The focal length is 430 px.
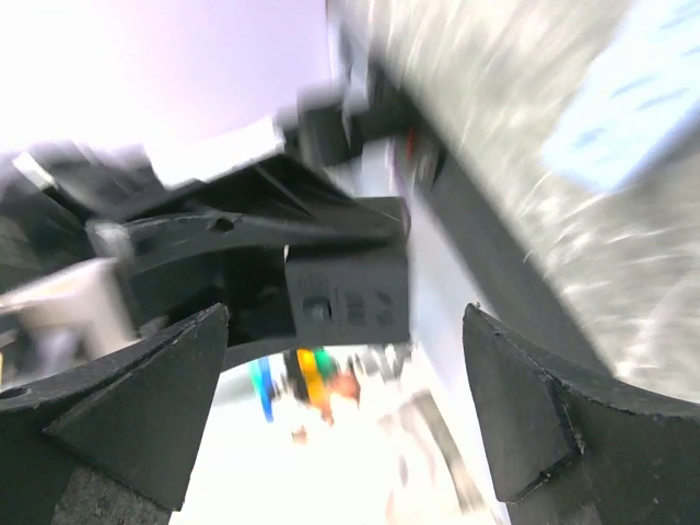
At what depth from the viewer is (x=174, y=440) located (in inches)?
4.23

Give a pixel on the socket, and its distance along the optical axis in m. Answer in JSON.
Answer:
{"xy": [348, 293], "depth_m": 0.209}

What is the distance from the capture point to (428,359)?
32.47 inches

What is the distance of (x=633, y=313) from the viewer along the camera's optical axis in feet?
0.912

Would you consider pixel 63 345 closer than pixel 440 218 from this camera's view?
Yes

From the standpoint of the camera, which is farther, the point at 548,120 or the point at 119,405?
the point at 548,120

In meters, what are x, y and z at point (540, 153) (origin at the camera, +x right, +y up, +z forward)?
(0.135, 0.079, 0.317)

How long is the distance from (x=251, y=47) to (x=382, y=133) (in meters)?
0.339

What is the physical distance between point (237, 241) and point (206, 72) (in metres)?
0.628

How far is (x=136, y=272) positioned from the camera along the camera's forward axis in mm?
191

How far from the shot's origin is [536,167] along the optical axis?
32.6cm

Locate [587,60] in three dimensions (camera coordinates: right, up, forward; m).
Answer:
(0.134, 0.116, 0.248)

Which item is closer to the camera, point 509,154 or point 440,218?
point 509,154

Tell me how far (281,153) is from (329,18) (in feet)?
1.915

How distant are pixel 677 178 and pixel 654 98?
0.055 metres

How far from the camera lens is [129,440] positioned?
87 millimetres

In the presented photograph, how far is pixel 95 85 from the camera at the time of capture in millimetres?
657

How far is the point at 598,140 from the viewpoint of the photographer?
21.8 cm
